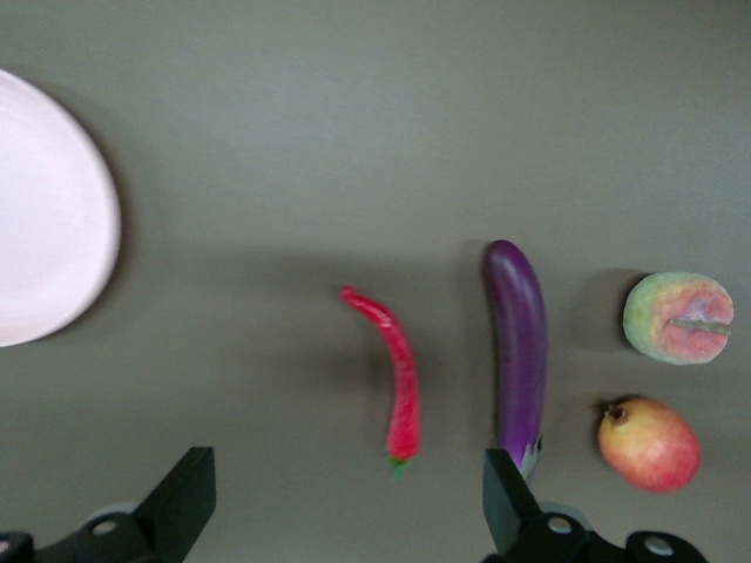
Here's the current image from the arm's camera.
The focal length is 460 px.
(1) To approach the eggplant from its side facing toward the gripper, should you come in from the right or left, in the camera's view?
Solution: left
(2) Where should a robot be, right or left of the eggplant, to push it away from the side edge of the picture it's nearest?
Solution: right
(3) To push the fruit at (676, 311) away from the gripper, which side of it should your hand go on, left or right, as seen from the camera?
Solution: left
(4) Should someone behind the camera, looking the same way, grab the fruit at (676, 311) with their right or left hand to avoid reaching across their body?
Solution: right
